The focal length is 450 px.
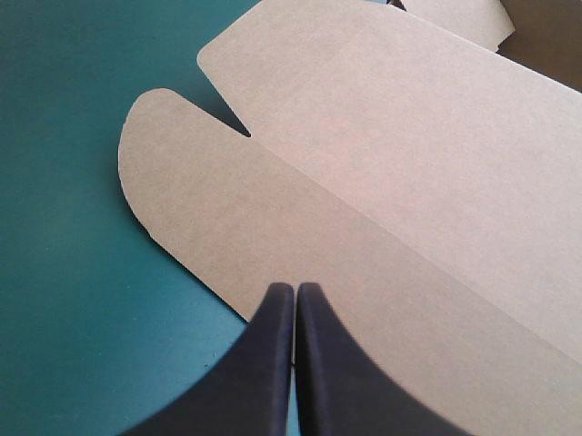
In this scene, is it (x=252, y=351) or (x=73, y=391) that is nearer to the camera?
(x=252, y=351)

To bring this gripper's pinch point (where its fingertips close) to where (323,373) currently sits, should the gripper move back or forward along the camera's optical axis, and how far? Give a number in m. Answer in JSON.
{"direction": "back", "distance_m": 0.046}

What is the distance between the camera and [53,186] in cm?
31.6

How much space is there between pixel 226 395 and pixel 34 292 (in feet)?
0.80

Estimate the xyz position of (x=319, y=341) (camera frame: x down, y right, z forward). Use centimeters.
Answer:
(2.8, 0.6, 8.8)

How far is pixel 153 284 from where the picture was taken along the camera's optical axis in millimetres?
282

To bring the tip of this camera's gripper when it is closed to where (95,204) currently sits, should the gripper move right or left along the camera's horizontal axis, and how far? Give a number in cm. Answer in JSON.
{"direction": "left", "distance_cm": 13.6}

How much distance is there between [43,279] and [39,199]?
0.06 metres

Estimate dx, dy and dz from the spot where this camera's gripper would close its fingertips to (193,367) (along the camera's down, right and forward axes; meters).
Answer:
(0.064, -0.056, 0.132)

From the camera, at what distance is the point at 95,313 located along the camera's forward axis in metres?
0.27

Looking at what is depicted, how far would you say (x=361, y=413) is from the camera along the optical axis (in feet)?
0.21

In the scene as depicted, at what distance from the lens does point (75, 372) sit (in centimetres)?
24.3

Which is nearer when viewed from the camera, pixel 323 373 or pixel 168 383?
pixel 323 373

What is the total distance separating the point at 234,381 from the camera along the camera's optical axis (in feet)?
0.24

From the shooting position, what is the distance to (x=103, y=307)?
26.8 centimetres

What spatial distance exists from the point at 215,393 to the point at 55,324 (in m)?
0.23

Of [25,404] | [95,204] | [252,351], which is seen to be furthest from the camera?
[95,204]

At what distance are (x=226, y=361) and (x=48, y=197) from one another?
0.909ft

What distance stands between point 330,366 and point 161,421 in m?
0.03

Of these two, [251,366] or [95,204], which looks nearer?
[251,366]

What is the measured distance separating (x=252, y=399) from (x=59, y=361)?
0.724 ft

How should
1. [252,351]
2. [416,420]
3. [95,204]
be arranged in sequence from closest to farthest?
1. [416,420]
2. [252,351]
3. [95,204]

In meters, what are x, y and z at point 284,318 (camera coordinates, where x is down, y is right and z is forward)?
(0.026, -0.001, 0.097)

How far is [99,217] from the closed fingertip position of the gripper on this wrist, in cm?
22.7

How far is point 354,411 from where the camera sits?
0.07m

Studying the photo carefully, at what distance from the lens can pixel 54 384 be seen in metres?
0.24

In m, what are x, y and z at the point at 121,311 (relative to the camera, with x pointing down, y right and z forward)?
(0.068, -0.100, 0.269)
